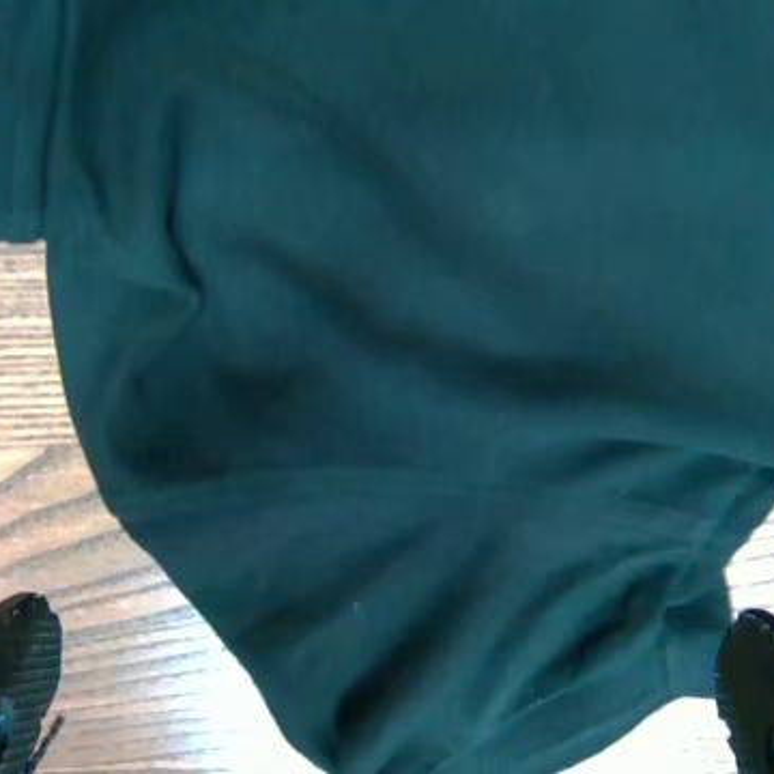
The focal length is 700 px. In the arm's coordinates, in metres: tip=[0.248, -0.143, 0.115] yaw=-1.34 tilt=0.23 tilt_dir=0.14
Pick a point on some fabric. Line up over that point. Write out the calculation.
Fabric: at (532, 269)
Where the gripper would land: (383, 419)
Error right in the picture ≈ 0.042 m
Error up in the picture ≈ 0.043 m
Picture right, in the arm's axes = (cos(yaw), sin(yaw)) = (cos(-1.34), sin(-1.34)) = (0.229, -0.973)
Picture up, in the arm's axes = (-sin(yaw), cos(yaw)) = (0.973, 0.229)
Move = error right * picture right + error up * picture up = 0.042 * (0.229, -0.973) + 0.043 * (0.973, 0.229) = (0.051, -0.031) m
New position = tip + move = (0.248, -0.143) + (0.051, -0.031) = (0.299, -0.174) m
Length of the move = sqrt(0.051^2 + (-0.031)^2) = 0.060 m
Lined up to begin with (within 0.02 m)? 0.060 >= 0.02, so no
